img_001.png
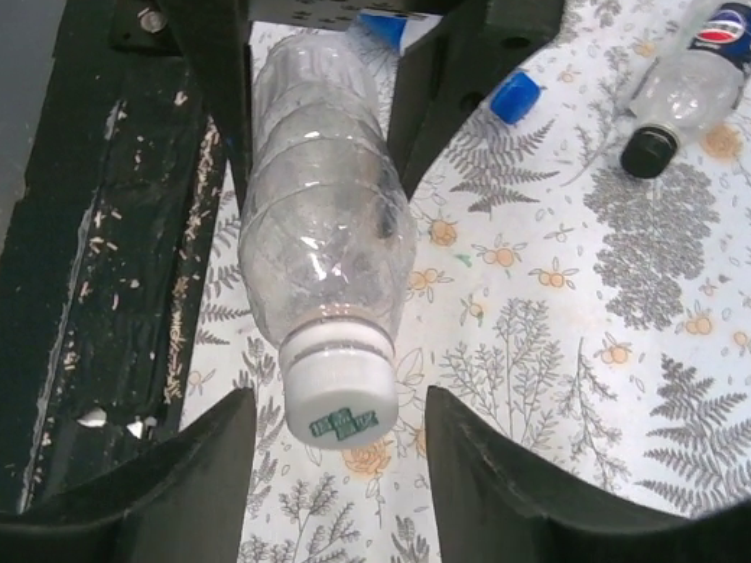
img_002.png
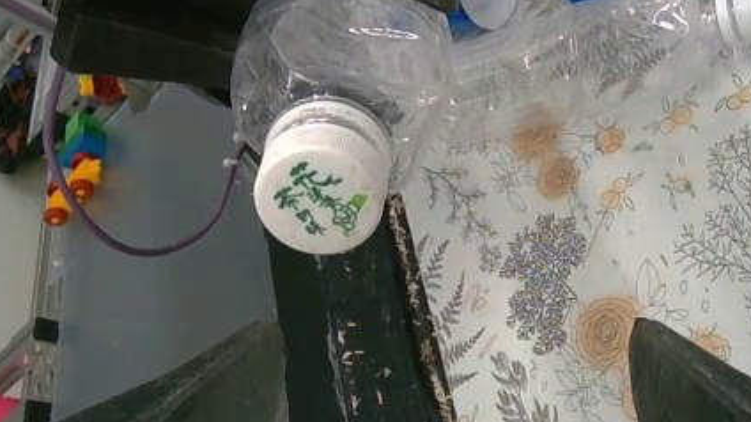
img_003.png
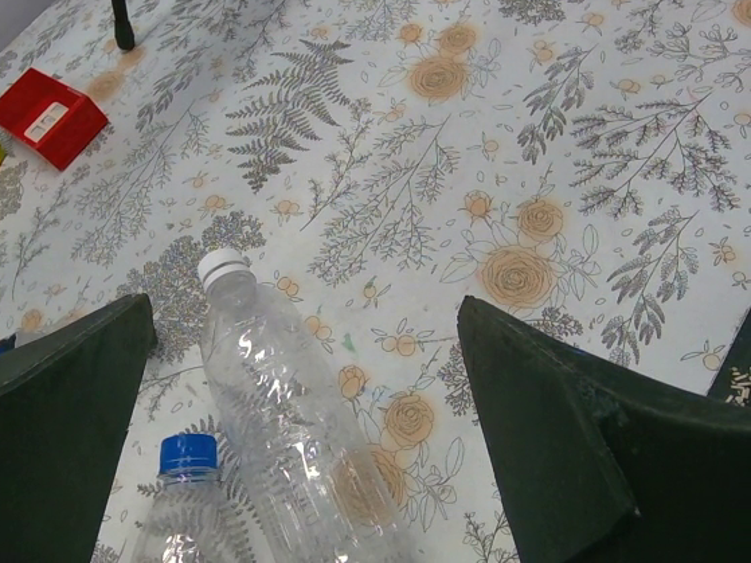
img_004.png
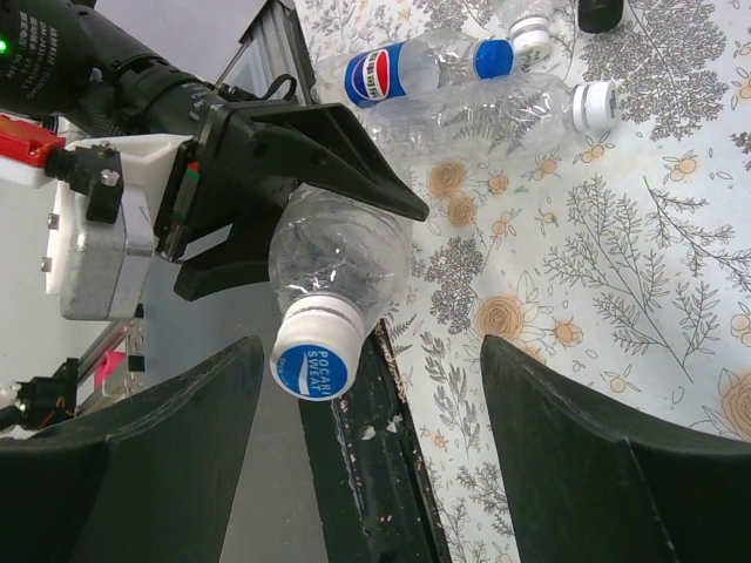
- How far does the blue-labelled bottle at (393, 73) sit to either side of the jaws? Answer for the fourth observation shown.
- 0.6 in to the right
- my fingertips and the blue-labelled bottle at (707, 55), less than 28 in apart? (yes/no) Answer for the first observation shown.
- yes
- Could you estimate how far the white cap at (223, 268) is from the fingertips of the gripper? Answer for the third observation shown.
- 6.9 in
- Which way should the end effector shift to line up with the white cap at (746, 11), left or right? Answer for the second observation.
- right
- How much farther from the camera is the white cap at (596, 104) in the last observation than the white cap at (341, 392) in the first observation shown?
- 6.4 in
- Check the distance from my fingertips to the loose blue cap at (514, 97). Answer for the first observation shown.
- 11.6 in
